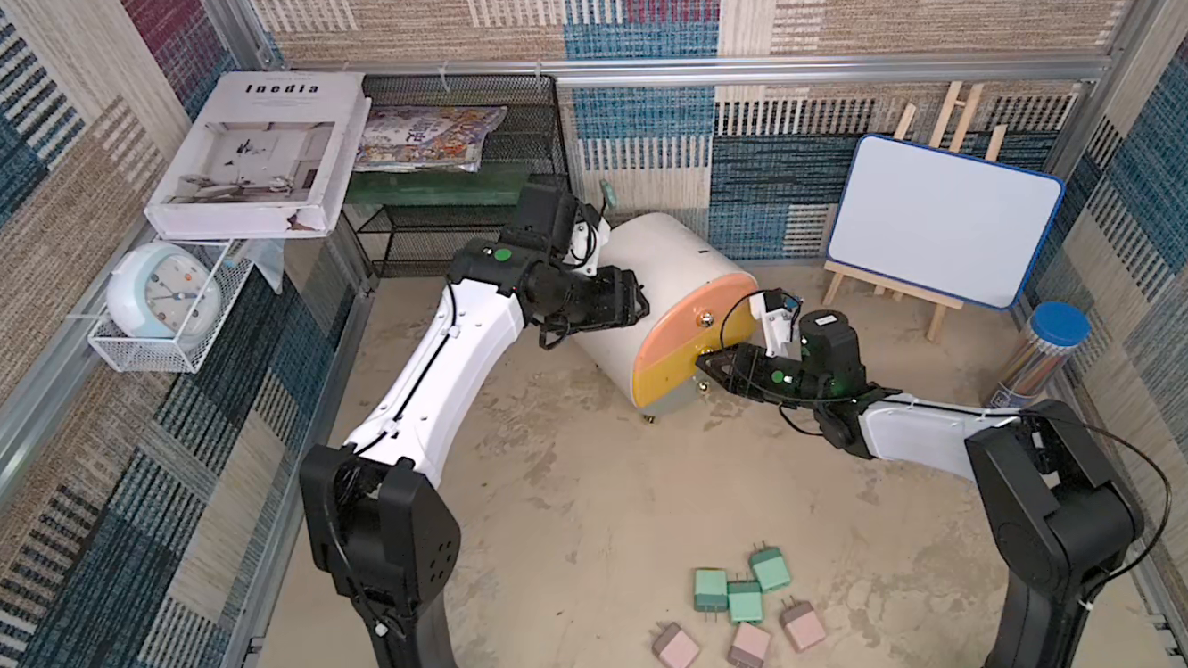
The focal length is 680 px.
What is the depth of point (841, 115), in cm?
105.2
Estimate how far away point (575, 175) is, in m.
1.123
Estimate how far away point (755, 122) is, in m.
1.056
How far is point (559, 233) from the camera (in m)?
0.687
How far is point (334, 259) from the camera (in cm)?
118.2
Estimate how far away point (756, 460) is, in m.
0.988
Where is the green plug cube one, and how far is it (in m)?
(771, 572), 0.865 m
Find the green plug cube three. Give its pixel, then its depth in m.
(745, 596), 0.846 m
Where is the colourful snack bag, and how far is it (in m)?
(396, 136), 0.860 m
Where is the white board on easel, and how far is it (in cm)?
(970, 230), 98.9 cm
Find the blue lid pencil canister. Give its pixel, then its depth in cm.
(1057, 328), 87.6 cm
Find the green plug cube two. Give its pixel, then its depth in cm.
(711, 593), 84.3 cm
